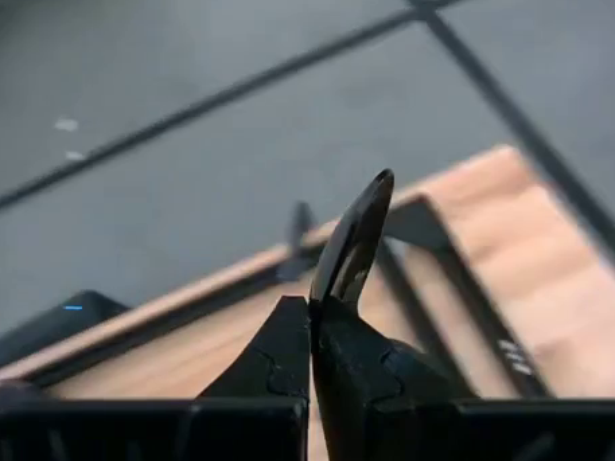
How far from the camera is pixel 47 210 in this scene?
1556 millimetres

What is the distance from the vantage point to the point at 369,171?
1501mm

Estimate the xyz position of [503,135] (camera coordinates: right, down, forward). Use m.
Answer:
(0.652, -0.319, 1.513)

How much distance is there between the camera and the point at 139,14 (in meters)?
1.949

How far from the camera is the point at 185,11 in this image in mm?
1925

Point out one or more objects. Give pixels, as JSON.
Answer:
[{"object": "metal spoon", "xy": [354, 241]}]

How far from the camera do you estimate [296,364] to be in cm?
6.9

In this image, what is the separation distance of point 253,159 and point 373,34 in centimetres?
72.1

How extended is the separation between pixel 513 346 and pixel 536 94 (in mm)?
1432

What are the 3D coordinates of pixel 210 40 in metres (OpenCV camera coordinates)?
(-0.417, -0.810, 1.834)

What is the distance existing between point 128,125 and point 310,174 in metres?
0.766

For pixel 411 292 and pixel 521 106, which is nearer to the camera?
pixel 411 292

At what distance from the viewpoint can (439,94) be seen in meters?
1.608

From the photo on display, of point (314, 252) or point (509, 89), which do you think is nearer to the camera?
point (314, 252)

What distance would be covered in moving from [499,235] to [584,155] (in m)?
1.230

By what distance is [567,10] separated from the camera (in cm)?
171.0

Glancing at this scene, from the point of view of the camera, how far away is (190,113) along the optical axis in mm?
1667

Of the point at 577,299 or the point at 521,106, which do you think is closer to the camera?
the point at 577,299
